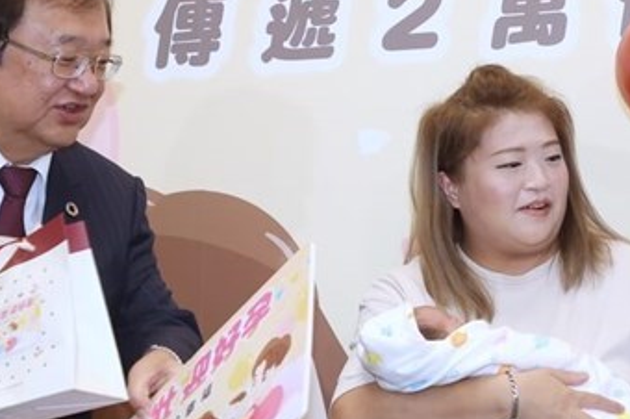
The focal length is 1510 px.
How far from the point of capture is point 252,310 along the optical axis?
208cm

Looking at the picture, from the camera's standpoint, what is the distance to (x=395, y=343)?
212 cm

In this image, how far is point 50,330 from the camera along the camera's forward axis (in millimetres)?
2042

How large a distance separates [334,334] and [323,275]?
129 millimetres

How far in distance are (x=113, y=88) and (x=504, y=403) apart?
1.50 metres

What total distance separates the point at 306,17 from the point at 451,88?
14.2 inches

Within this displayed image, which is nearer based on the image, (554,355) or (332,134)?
(554,355)

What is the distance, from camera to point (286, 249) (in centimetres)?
316

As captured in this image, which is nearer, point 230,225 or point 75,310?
point 75,310

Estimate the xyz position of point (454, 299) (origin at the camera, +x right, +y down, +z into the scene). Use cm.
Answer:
(22, 14, 236)

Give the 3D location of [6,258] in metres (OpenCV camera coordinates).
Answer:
(-0.43, 0.07, 2.16)

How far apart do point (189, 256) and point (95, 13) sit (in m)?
0.85

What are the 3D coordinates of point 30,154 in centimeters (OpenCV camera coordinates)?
(-46, -9, 250)

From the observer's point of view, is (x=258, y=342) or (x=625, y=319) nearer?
(x=258, y=342)

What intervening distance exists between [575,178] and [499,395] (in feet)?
1.54

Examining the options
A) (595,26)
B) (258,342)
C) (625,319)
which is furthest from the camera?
(595,26)

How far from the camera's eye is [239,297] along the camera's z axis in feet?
10.5

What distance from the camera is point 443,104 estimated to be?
255 centimetres

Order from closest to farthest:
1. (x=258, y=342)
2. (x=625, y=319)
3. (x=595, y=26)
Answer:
1. (x=258, y=342)
2. (x=625, y=319)
3. (x=595, y=26)

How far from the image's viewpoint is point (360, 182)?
313 cm

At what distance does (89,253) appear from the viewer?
2.13 m

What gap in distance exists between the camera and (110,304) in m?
2.56

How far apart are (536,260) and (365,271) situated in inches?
28.4
